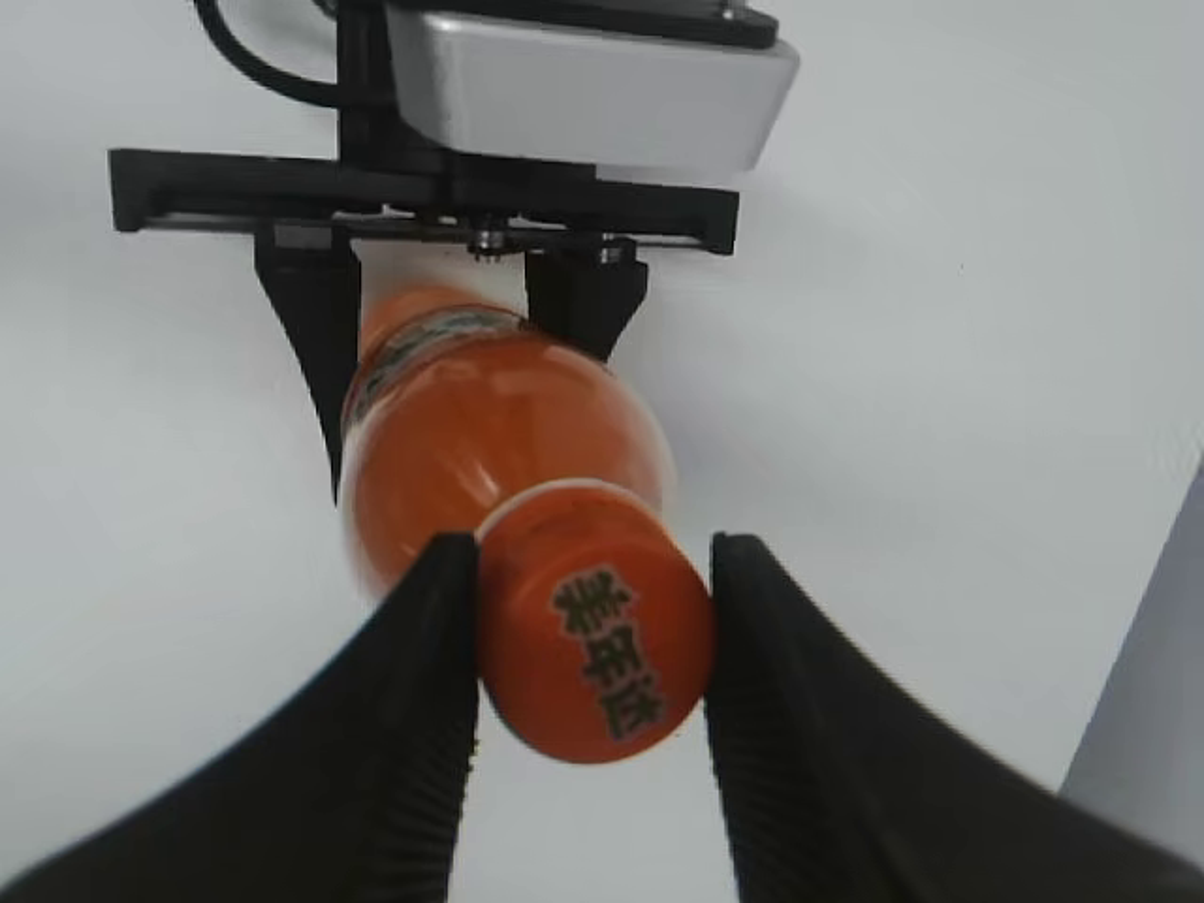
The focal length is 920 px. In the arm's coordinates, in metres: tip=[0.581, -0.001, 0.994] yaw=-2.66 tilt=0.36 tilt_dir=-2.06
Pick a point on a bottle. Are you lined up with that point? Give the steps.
Bottle: at (491, 443)
Spot straight below the gripper: (597, 610)
Offset right in the image ≈ -0.008 m
Offset up in the image ≈ 0.017 m
Image right, in the arm's axes = (cos(yaw), sin(yaw)) = (cos(-2.66), sin(-2.66)) = (-0.886, -0.463)
Image up, in the arm's axes = (-sin(yaw), cos(yaw)) = (0.463, -0.886)
Move = offset right × image right + offset up × image up = -0.008 × (-0.886, -0.463) + 0.017 × (0.463, -0.886) = (0.015, -0.011) m
Goal = tip + move = (0.581, -0.001) + (0.015, -0.011) = (0.596, -0.012) m
Length of the move = √(0.015² + (-0.011)²) = 0.019 m
Lined up (within 0.02 m)? 0.019 < 0.02, so yes
